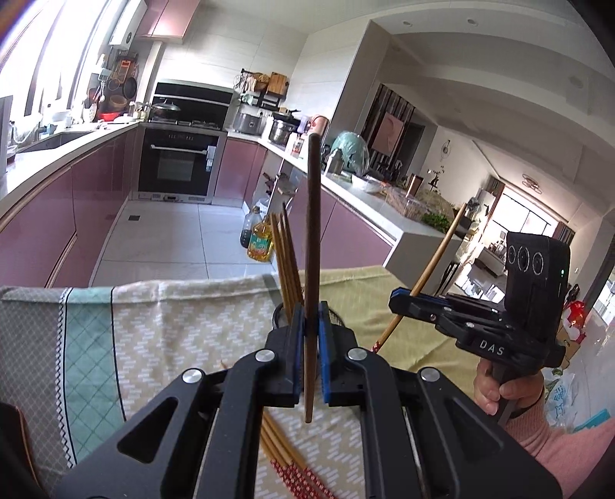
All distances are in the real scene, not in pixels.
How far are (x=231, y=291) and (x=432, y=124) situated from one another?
5032 mm

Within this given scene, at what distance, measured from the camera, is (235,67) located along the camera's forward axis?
201.7 centimetres

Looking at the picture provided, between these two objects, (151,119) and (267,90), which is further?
(267,90)

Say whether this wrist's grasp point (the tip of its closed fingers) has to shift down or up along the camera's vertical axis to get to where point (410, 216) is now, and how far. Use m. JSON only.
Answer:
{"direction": "up", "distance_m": 0.185}

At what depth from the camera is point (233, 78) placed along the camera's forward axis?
2.088 metres

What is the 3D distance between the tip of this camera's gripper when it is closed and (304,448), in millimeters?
209

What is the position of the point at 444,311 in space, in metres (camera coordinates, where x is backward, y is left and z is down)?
(-0.159, -0.106, 0.049)

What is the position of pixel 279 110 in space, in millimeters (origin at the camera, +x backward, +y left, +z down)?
(-2389, 341, -1597)

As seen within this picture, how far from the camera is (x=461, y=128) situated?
11.136 feet

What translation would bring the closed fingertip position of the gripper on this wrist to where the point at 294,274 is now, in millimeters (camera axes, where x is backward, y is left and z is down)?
(-146, 17, -5)

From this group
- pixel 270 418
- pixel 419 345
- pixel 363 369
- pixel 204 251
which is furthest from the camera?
pixel 204 251

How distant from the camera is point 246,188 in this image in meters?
2.430

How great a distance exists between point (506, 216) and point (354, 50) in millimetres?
6561

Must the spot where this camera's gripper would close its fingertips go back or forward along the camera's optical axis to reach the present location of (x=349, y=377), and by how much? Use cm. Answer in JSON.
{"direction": "back", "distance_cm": 5.8}

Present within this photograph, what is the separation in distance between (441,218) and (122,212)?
245.6 cm

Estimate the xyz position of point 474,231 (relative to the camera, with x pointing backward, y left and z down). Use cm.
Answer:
(-540.3, -461.0, -47.9)

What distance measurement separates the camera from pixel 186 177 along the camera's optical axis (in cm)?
205.3

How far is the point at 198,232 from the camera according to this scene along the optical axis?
6.003ft

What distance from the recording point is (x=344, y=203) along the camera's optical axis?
109.0 cm

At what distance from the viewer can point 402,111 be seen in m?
3.374

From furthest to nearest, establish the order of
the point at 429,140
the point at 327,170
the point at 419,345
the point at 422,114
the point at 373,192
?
the point at 429,140, the point at 422,114, the point at 327,170, the point at 373,192, the point at 419,345

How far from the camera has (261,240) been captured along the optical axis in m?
1.723

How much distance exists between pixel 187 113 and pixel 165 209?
105.6cm

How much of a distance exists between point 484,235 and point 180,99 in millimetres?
7388

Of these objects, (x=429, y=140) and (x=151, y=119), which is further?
(x=429, y=140)

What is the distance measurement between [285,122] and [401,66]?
1.867 metres
